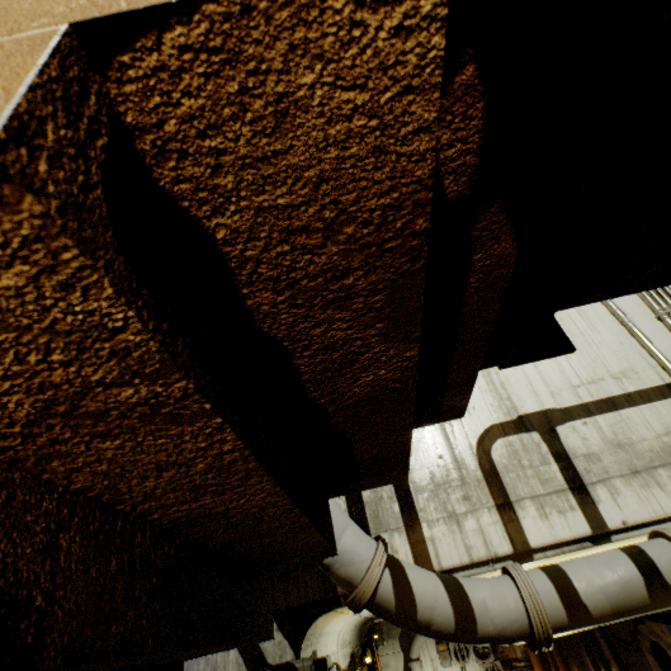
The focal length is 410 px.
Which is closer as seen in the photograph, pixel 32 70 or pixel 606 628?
pixel 32 70

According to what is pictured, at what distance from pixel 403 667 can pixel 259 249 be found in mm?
22820

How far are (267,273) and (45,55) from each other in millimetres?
428

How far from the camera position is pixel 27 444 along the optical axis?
570 millimetres

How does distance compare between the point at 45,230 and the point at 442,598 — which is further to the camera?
the point at 442,598

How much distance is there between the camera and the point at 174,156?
52cm

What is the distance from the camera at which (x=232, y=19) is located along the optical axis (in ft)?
1.35

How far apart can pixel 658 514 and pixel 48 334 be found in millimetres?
5784

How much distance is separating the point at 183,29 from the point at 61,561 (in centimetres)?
79

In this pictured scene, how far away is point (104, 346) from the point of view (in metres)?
0.43

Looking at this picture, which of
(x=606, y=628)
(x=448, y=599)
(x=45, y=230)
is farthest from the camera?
(x=606, y=628)

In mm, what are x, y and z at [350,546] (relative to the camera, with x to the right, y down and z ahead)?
(136, 1895, 3821)

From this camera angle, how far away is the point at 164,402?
550 mm

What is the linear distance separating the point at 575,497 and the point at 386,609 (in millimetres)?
2452

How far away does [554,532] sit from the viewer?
4468mm

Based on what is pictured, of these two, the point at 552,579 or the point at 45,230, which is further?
the point at 552,579

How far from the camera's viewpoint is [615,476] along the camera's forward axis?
469 centimetres

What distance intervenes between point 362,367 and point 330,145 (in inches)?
24.6

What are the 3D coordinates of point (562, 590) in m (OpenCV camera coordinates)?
(1.98, 2.20, 3.71)

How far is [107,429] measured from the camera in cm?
58

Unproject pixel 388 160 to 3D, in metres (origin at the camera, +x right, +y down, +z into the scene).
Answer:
(0.08, -0.26, 0.58)

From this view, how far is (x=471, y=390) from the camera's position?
1915 millimetres

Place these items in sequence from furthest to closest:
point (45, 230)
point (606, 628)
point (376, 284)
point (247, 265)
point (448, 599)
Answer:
point (606, 628) → point (448, 599) → point (376, 284) → point (247, 265) → point (45, 230)
